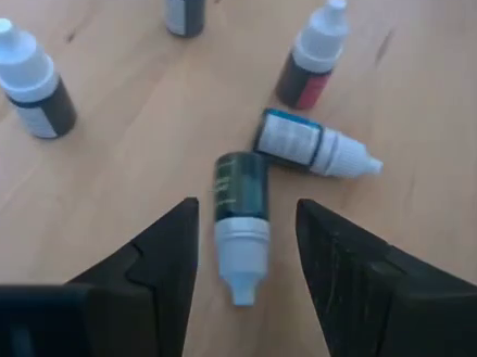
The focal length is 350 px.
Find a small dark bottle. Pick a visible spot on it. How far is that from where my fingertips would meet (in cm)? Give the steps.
Where the fingertips would meet: pixel (251, 222), depth ≈ 10.9 cm
Small dark bottle: pixel (28, 78), depth ≈ 10.7 cm
Ahead = object depth − fingertip depth = 10.7 − 10.9 = -0.2 cm
Right of the fingertips ≈ -6.9 cm
Down from the fingertips ≈ -4.4 cm
Distance = √(ahead² + right² + down²) = √((-0.2)² + (-6.9)² + (-4.4)²) = 8.2 cm
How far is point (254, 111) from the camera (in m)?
0.147
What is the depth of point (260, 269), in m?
0.103
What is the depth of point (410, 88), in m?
0.160
